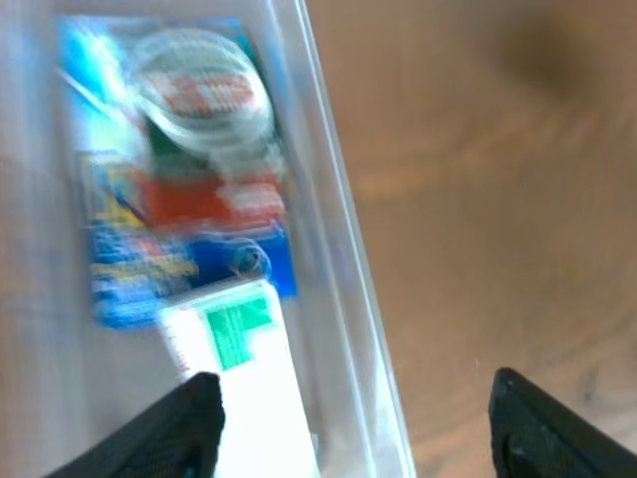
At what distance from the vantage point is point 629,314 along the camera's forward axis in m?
0.352

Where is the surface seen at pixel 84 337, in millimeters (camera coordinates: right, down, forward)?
(-127, 54, 242)

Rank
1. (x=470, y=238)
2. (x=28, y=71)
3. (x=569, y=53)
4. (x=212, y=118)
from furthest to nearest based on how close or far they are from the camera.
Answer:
(x=569, y=53) > (x=470, y=238) > (x=28, y=71) > (x=212, y=118)

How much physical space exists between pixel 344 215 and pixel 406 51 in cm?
16.2

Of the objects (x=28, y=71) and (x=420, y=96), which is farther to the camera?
(x=420, y=96)

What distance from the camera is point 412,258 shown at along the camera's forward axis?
30.9 centimetres

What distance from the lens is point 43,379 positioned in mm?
232

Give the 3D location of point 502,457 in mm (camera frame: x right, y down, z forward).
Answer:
(38, 45, 86)

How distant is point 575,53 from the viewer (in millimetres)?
419

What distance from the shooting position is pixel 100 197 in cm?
23.0

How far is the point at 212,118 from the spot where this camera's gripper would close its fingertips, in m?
0.143

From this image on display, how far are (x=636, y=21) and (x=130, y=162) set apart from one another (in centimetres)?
55.5

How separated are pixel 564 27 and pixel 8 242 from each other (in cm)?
50.8

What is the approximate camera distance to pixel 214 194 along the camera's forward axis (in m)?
0.210

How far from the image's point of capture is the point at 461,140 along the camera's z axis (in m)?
0.349

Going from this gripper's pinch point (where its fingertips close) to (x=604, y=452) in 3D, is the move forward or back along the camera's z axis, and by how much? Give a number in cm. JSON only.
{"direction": "back", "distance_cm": 3.8}

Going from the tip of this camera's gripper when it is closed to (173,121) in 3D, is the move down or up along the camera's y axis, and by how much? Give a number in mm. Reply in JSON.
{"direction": "up", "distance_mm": 85}

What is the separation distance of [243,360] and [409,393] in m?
0.130

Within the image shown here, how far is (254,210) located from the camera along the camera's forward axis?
0.713 ft

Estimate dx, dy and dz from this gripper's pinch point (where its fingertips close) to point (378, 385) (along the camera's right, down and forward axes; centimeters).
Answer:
(3.4, 6.1, 18.3)

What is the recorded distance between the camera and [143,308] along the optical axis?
8.76 inches

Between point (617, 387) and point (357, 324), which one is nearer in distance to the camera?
point (357, 324)

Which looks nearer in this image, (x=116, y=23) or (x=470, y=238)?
(x=116, y=23)

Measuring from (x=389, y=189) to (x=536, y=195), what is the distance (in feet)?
0.455

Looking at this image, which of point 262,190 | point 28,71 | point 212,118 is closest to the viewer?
point 212,118

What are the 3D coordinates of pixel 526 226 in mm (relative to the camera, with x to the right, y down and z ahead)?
(172, -10, 345)

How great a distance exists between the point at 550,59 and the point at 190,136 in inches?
14.92
